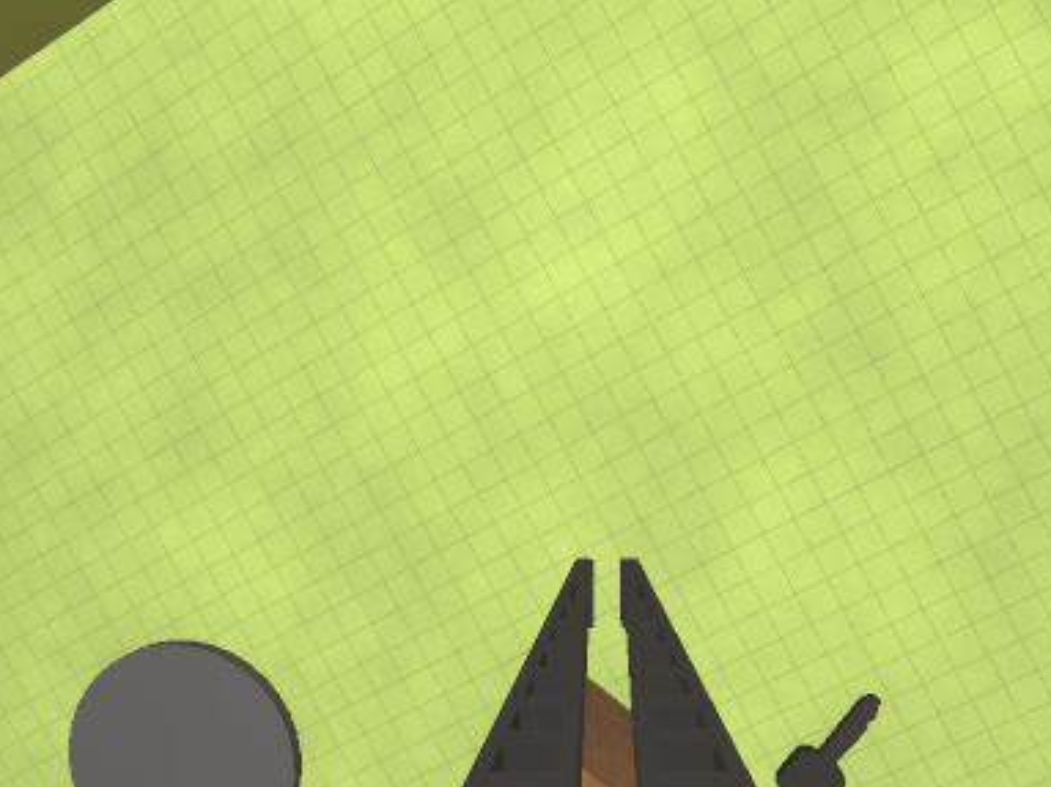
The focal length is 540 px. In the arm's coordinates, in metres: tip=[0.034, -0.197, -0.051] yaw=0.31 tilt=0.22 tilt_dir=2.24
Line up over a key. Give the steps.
Key: pixel (824, 760)
Going straight down, the gripper lands at: (616, 538)
Offset right in the image: about 0.069 m
Offset up in the image: about -0.073 m
Image right, in the arm's axes = (cos(yaw), sin(yaw)) = (cos(0.31), sin(0.31)) = (0.952, 0.305)
Image up, in the arm's axes = (-sin(yaw), cos(yaw)) = (-0.305, 0.952)
Move = offset right * image right + offset up * image up = 0.069 * (0.952, 0.305) + (-0.073) * (-0.305, 0.952) = (0.088, -0.048) m
Target = tip + move = (0.034, -0.197) + (0.088, -0.048) = (0.122, -0.245) m
Distance to move = sqrt(0.088^2 + (-0.048)^2) = 0.100 m
Lined up already (within 0.02 m)? 0.100 >= 0.02, so no
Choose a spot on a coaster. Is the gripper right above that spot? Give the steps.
Coaster: pixel (185, 758)
Going straight down, the gripper lands at: (616, 538)
Offset right in the image: about -0.157 m
Offset up in the image: about -0.082 m
Image right, in the arm's axes = (cos(yaw), sin(yaw)) = (cos(0.31), sin(0.31)) = (0.952, 0.305)
Image up, in the arm's axes = (-sin(yaw), cos(yaw)) = (-0.305, 0.952)
Move = offset right * image right + offset up * image up = -0.157 * (0.952, 0.305) + (-0.082) * (-0.305, 0.952) = (-0.124, -0.126) m
Target = tip + move = (0.034, -0.197) + (-0.124, -0.126) = (-0.090, -0.323) m
Distance to move = sqrt((-0.124)^2 + (-0.126)^2) = 0.177 m
Lined up (within 0.02 m)? 0.177 >= 0.02, so no
